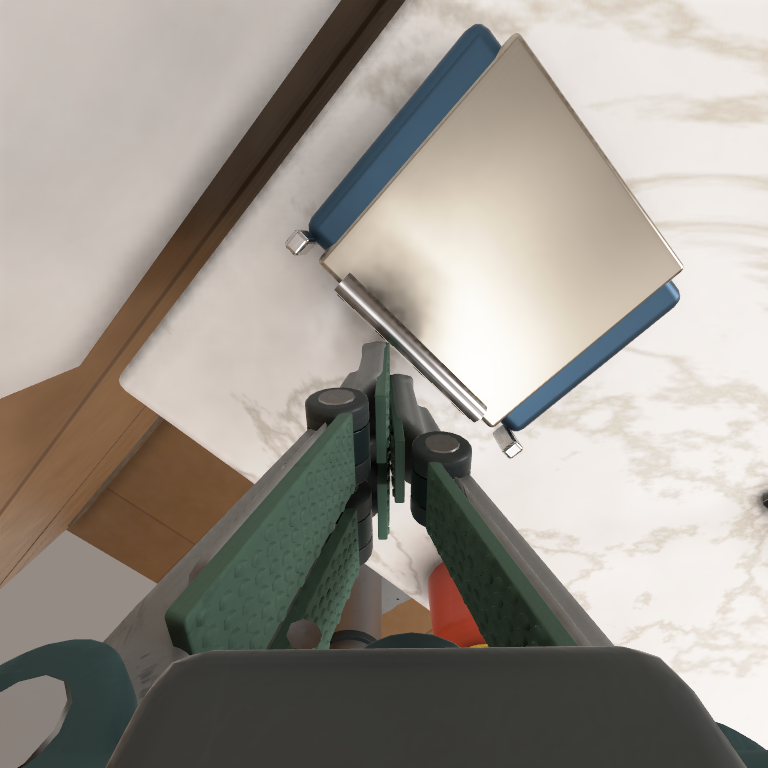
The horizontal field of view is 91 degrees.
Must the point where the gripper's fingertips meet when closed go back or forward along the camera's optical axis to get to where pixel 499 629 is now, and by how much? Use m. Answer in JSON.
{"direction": "back", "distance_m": 0.094}

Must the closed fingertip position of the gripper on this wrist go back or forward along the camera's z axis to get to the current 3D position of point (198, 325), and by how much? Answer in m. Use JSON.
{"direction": "forward", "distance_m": 0.065}

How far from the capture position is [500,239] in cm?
17.3

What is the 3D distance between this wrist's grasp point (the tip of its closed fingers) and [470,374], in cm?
5.2

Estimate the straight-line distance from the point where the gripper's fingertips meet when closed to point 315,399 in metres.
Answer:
0.065

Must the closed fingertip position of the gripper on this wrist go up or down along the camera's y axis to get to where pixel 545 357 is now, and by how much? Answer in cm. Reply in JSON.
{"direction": "up", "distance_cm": 2.8}

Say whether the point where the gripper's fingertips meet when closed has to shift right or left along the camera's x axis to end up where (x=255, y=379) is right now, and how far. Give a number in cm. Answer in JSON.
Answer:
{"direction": "left", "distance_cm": 9.0}

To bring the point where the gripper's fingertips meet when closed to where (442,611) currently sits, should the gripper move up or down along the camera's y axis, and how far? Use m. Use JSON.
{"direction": "down", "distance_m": 0.152}

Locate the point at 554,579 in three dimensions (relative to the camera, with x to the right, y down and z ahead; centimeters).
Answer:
(3.7, 4.3, 8.1)

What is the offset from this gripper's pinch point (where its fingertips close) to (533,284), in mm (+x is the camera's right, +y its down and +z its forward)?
(70, -63, 5)

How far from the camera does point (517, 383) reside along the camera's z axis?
0.199 meters

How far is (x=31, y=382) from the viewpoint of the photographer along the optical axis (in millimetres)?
213

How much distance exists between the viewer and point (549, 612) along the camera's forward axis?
68mm

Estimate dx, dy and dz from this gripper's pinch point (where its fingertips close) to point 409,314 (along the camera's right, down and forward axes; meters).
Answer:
(0.010, -0.049, 0.010)

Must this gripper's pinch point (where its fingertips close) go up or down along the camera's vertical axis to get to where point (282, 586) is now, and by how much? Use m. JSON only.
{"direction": "down", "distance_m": 0.026}

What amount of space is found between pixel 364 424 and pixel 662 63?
0.245m

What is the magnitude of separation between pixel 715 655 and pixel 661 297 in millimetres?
392

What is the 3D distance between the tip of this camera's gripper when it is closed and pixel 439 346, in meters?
0.046

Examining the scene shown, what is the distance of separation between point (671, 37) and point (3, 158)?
0.947 feet

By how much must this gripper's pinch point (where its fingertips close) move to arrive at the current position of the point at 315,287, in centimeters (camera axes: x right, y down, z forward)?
(-4.5, -7.5, 5.7)
